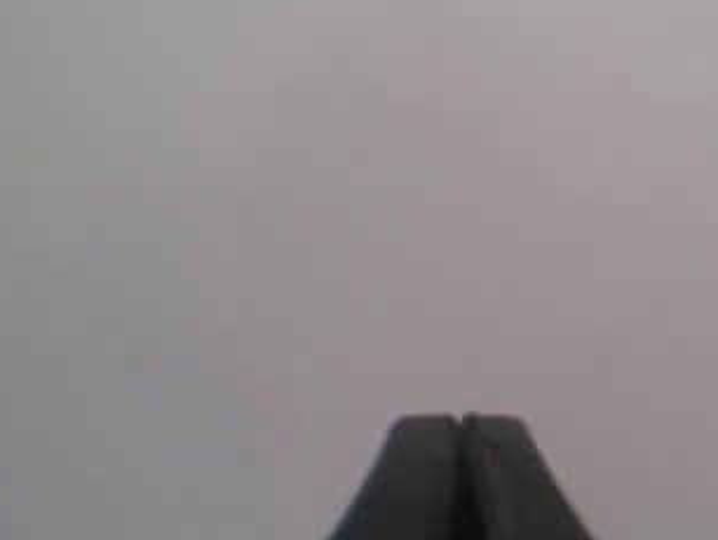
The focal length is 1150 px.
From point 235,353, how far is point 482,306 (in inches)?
5.62

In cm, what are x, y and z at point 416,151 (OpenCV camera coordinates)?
(3.3, -6.9, 66.5)

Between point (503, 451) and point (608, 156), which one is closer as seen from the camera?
point (503, 451)

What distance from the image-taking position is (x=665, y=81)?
2.200 feet

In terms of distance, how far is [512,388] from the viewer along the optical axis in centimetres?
67.3

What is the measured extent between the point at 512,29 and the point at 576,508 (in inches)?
11.06

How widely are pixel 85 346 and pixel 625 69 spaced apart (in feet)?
1.141

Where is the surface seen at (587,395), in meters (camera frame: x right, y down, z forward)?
(0.134, 0.074, 0.674)

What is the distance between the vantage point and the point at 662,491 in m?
0.672

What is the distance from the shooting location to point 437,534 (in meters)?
0.094

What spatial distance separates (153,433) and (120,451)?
0.020 meters

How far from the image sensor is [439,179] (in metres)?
0.666

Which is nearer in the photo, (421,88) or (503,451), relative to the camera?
(503,451)

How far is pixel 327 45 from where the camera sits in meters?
0.656

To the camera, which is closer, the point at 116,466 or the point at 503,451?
the point at 503,451

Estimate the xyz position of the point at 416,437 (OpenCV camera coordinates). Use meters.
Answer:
(0.006, 0.016, 0.111)

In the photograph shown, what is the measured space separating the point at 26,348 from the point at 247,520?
0.510 feet

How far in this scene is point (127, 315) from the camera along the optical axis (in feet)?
2.176

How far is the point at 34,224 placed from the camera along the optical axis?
66.0cm

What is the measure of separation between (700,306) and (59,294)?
367 mm

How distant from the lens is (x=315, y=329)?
0.666m
